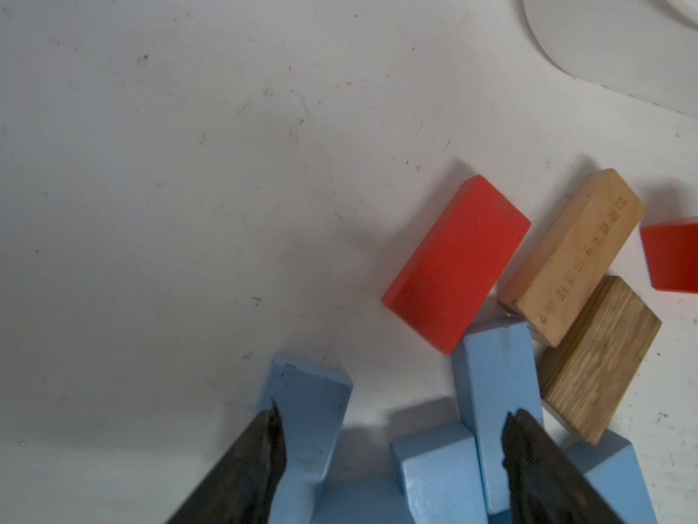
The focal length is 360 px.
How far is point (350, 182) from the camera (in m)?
0.14
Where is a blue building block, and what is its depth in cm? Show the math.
Position in the image: (361, 520)
Edges: (315, 514), (410, 514)
Size in the image = 410 - 315 = 95 px
Physical size ≈ 3.2 cm
Distance = focal length * physical size / size in the image = 360 * 3.2 / 95 = 12.1 cm
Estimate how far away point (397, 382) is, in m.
0.14
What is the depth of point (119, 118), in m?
0.13
